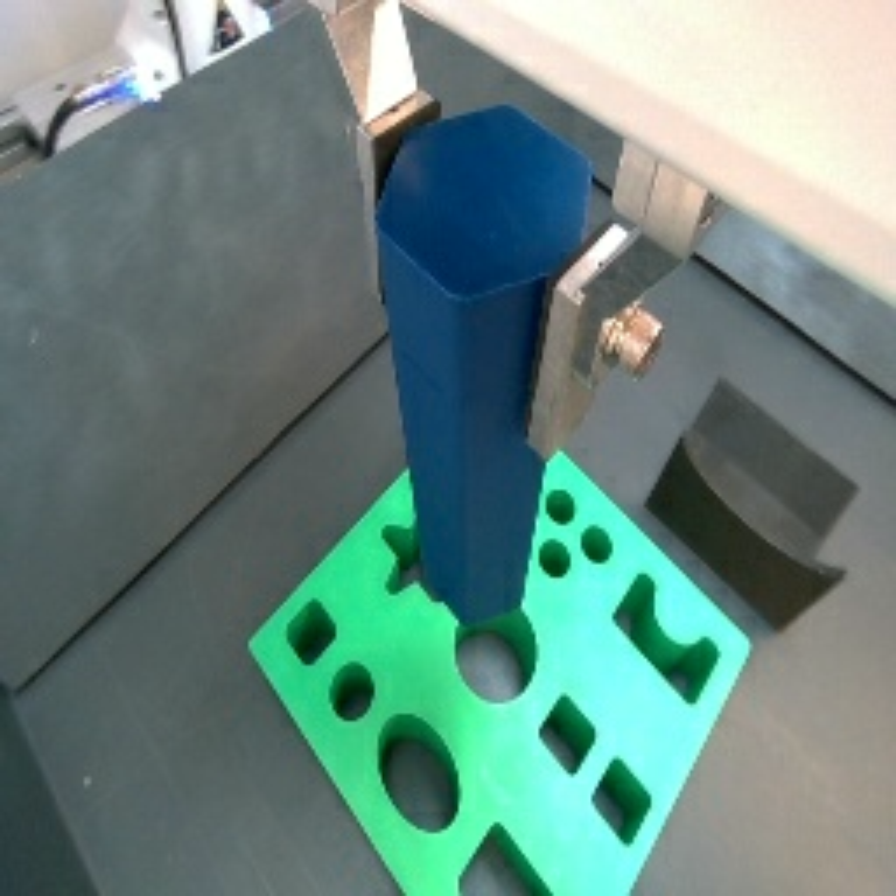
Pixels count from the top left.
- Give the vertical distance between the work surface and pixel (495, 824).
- It's 46 millimetres up.
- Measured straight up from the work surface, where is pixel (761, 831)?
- Its height is 0 millimetres.
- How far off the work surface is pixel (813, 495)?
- It's 21 millimetres up.
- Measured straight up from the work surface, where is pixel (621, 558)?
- Its height is 49 millimetres.
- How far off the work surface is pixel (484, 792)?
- Its height is 49 millimetres.
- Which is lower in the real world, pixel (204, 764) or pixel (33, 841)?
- It's pixel (204, 764).
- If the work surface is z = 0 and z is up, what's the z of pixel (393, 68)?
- Its height is 312 millimetres.
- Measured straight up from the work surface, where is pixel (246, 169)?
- Its height is 121 millimetres.
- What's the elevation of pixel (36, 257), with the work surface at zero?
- It's 148 millimetres up.
